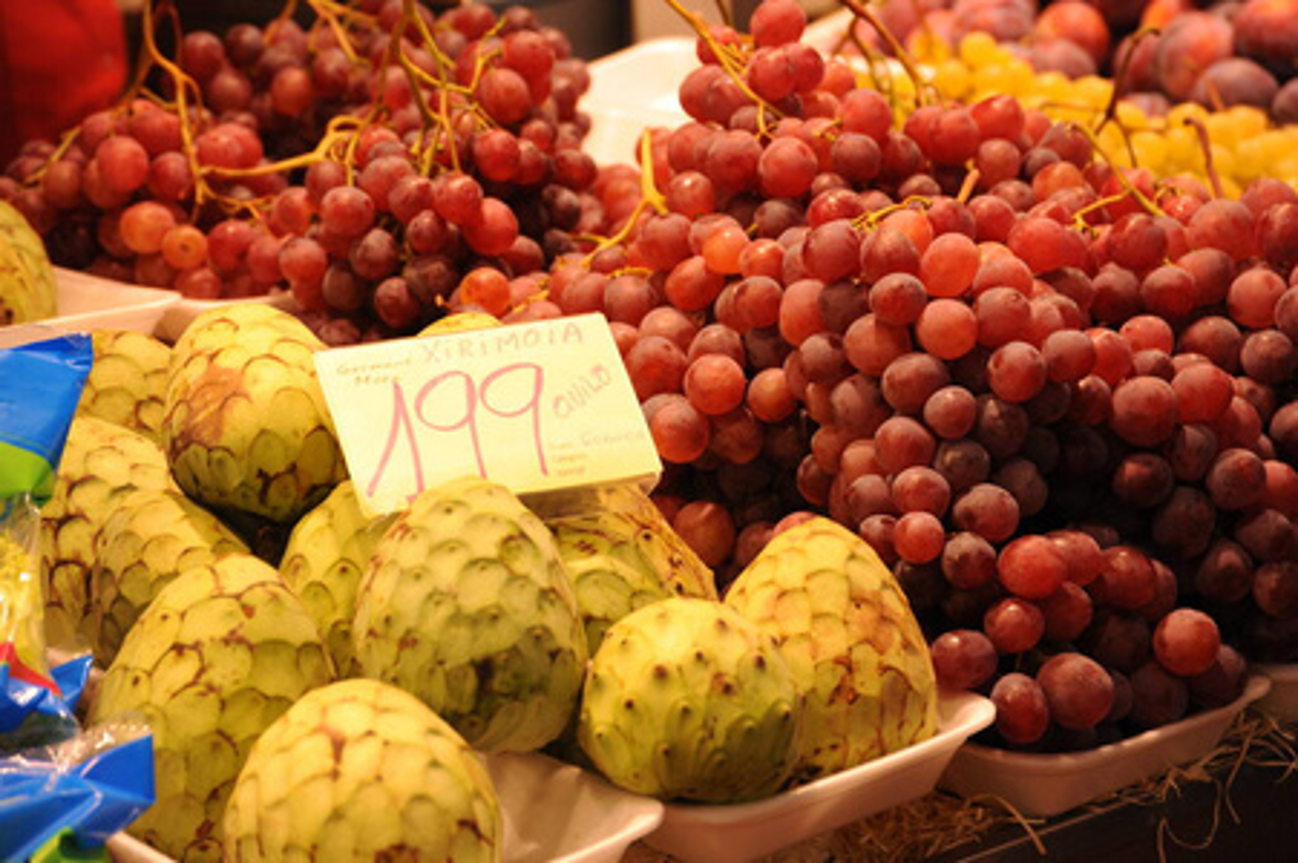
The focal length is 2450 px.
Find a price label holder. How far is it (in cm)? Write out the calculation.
Location: (490, 412)
Edge pixels: (329, 407), (643, 418)
Size in pixels = sqrt((643 - 329)**2 + (418 - 407)**2) = 314 px
Actual size ~ 11.7 cm
Depth = focal length * actual size / size in pixels = 2450 * 11.7 / 314 = 91.3 cm
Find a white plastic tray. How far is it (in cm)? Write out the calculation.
Location: (1089, 766)
Edge pixels: (942, 786), (1267, 688)
Size in pixels = sqrt((1267 - 942)**2 + (786 - 688)**2) = 339 px
Actual size ~ 13.3 cm
Depth = focal length * actual size / size in pixels = 2450 * 13.3 / 339 = 96.1 cm
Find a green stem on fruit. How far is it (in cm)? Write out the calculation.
Location: (643, 199)
Edge pixels: (588, 263), (649, 130)
Size in pixels = sqrt((649 - 588)**2 + (263 - 130)**2) = 146 px
Actual size ~ 6.8 cm
Depth = focal length * actual size / size in pixels = 2450 * 6.8 / 146 = 114.1 cm
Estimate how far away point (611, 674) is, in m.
0.834
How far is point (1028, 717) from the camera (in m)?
0.936
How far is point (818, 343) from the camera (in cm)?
99.4
